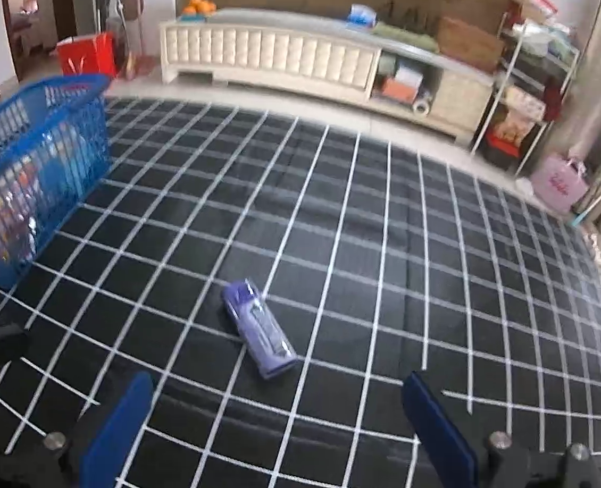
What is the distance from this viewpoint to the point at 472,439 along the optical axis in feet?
0.212

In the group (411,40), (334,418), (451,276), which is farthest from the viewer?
(411,40)

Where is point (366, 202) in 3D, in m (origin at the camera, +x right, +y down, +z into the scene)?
(0.081, -0.052, 0.398)

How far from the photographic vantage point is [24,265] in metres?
0.253

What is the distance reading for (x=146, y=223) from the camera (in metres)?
0.329

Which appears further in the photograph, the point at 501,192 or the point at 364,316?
the point at 501,192

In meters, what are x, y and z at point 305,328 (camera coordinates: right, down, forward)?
(0.005, 0.072, 0.275)

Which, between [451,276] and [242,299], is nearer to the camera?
[242,299]

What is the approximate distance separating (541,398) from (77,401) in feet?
1.466

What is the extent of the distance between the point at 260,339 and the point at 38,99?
17.61 inches

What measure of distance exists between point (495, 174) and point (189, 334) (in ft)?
5.468

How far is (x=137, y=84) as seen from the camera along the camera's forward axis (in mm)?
1615

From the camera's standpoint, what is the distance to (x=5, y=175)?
7.63 inches

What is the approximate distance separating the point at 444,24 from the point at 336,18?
600mm

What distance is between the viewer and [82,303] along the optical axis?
25.3 cm

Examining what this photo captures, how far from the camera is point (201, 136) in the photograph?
1.488 feet

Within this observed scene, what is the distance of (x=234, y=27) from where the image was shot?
1343mm

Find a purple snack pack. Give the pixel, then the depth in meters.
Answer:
(258,328), 0.246 meters
